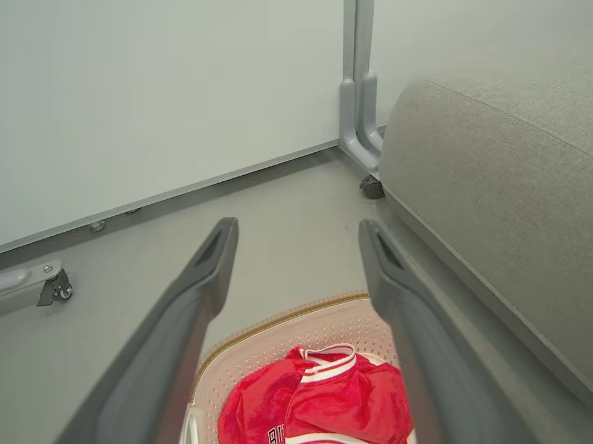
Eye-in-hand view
Query: Where along the depth axis is the basket @ (276, 332), counting from the camera? Reply in plain English.
Result: Looking through the camera, the basket @ (276, 332) is about 39.7 cm away.
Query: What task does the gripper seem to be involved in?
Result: Handling laundry in a basket
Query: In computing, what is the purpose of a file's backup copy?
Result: It lets you recover the data if the original is lost or damaged.
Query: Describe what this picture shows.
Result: Two dark gripper fingers reach over a pale perforated basket holding red and white fabric, on a grey floor beside a grey upholstered piece of furniture and white panels on wheeled stands.
Query: Please determine how far apart the basket @ (276, 332) and the spot at (511, 328) are. Reply in plain English.
Result: The spot at (511, 328) lies at a distance from the basket @ (276, 332) of about 33.8 cm.
